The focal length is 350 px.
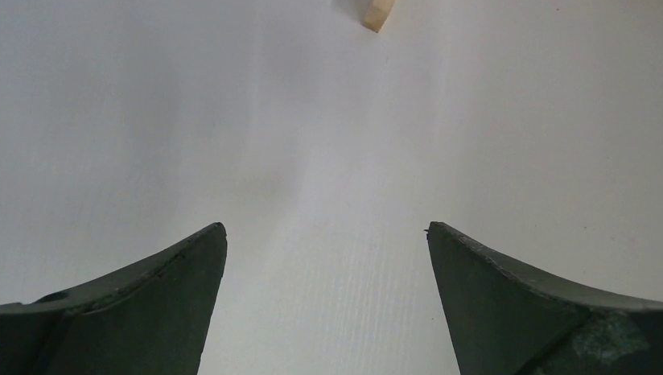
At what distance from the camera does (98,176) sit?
0.189 meters

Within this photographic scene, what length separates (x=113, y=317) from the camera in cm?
6.9

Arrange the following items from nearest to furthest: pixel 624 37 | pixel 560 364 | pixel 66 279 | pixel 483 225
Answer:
pixel 560 364 → pixel 66 279 → pixel 483 225 → pixel 624 37

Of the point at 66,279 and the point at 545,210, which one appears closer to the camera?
the point at 66,279

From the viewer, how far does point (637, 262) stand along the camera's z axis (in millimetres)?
247

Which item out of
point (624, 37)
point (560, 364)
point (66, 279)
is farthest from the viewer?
point (624, 37)

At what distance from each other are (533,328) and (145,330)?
0.294 ft

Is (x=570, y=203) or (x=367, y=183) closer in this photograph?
(x=367, y=183)

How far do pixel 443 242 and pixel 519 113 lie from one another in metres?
0.152

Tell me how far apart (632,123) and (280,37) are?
25.9 centimetres

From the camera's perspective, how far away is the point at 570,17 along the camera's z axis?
9.74 inches

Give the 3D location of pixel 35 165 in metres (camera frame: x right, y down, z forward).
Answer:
(-0.160, -0.012, 0.184)

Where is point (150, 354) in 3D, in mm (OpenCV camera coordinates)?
(-44, 41, 83)

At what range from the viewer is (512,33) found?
9.40 inches

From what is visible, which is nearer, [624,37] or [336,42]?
[336,42]

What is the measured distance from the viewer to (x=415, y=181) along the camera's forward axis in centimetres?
22.1

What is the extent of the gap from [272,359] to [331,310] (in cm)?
4.4

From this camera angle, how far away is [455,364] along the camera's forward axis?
0.219 m

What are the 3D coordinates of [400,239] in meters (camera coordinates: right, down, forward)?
(0.043, 0.033, 0.217)

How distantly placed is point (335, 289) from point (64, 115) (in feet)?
0.597

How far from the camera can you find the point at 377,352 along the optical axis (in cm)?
21.1

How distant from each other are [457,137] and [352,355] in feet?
0.504

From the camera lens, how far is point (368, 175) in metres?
0.216
